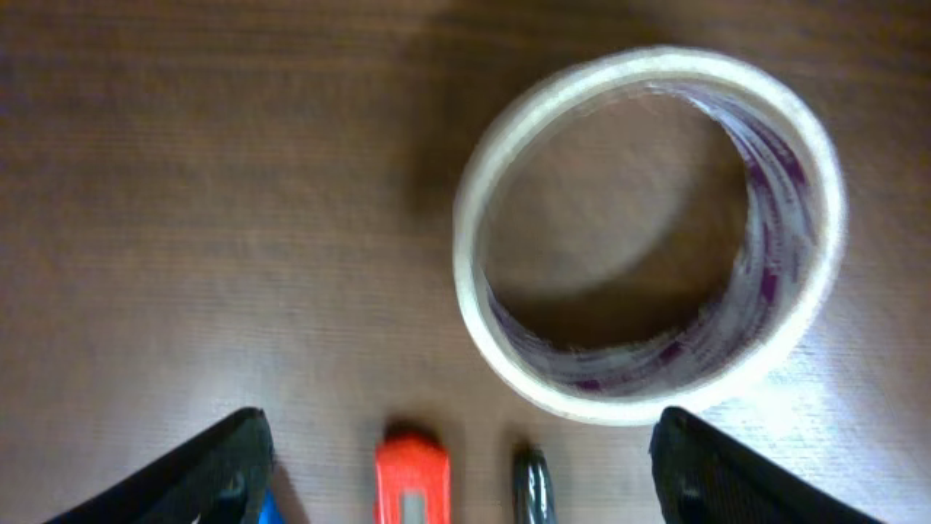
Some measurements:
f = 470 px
Forward distance along the gripper's axis, fingertips to the pale tape roll at pixel x=608, y=386?
1) 7 cm
2) 3 cm
2

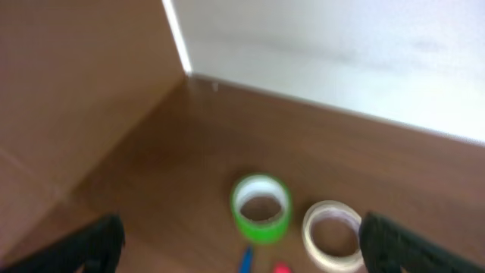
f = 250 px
Forward distance along the gripper's axis, fingertips to the green tape roll at pixel x=258, y=185?
1) 41 cm
2) 26 cm
3) 66 cm
4) 105 cm
2

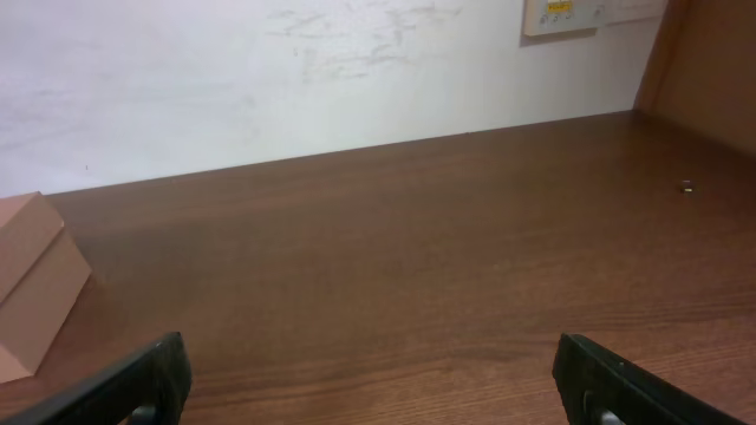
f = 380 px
Forward distance along the gripper's axis, fingertips to the box at pixel x=45, y=270?
1) 15 cm
2) 22 cm
3) 32 cm
2

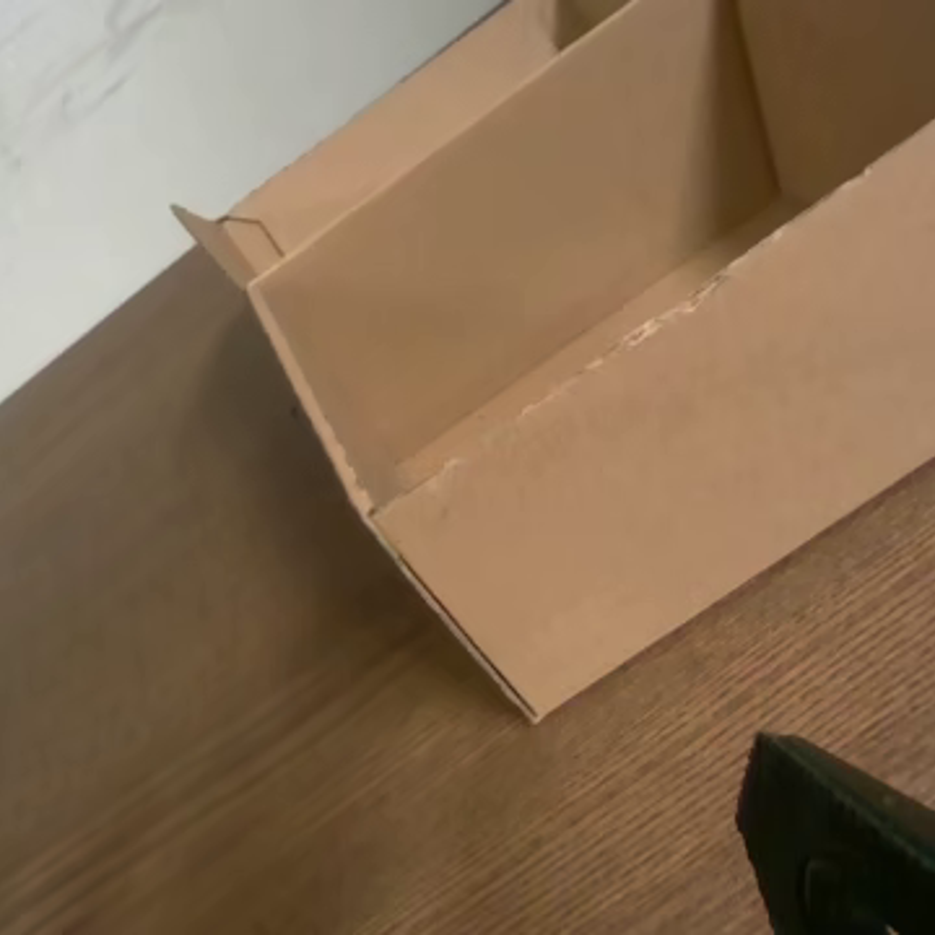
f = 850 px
Forward distance along the gripper's axis, fingertips to the box at pixel x=707, y=242?
1) 16 cm
2) 27 cm
2

